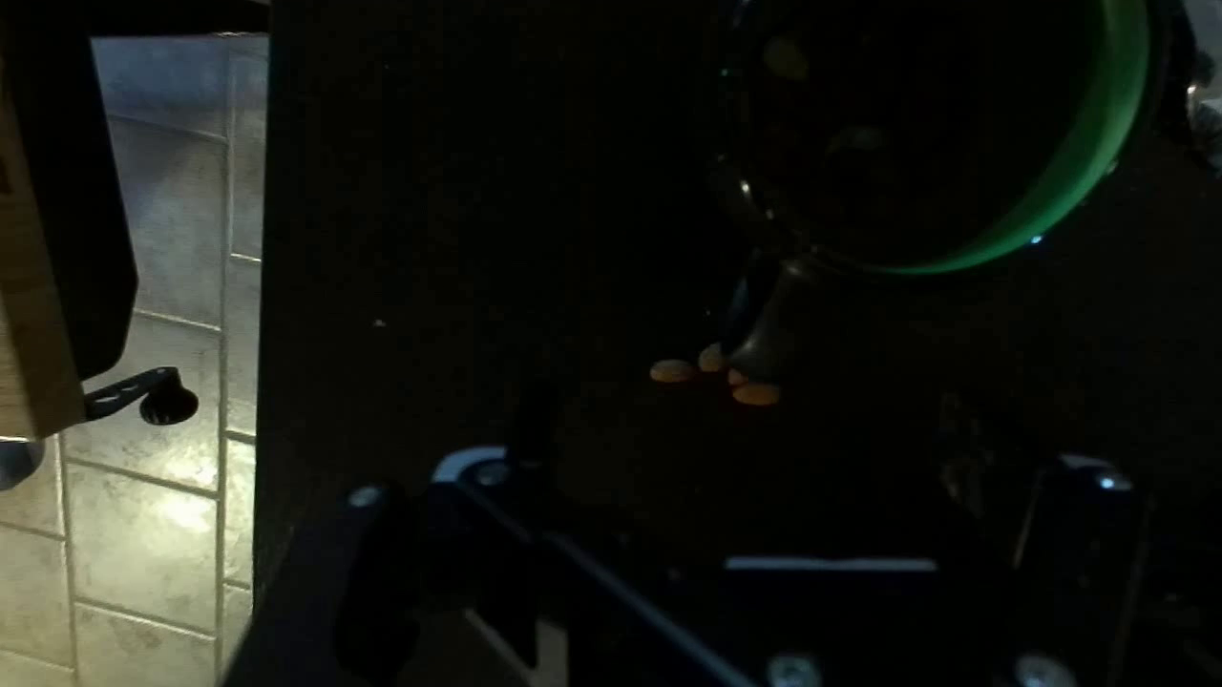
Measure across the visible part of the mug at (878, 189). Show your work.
True size ≈ 8.1 cm
Edges: (712, 189), (1091, 189)
Size in the image = 1091 - 712 = 379 px
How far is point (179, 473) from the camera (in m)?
1.284
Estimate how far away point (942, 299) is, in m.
0.266
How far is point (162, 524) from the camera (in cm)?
132.5
